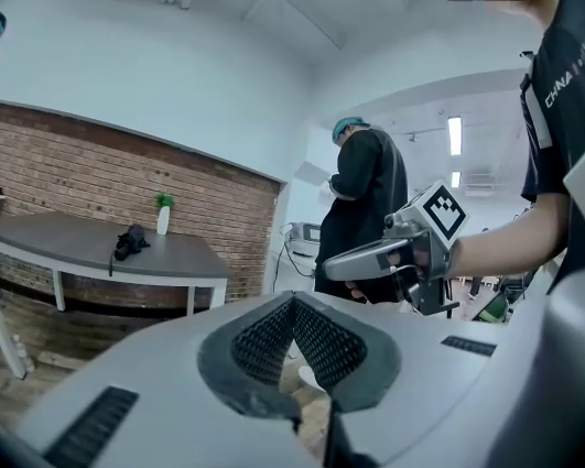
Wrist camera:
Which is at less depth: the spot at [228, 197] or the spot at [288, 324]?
the spot at [288, 324]
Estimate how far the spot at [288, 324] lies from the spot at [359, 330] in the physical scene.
5 cm
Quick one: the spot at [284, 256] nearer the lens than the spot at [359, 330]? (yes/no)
no
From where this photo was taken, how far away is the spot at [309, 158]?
148 cm
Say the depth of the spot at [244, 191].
151 cm
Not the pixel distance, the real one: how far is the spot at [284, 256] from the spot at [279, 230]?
26 cm
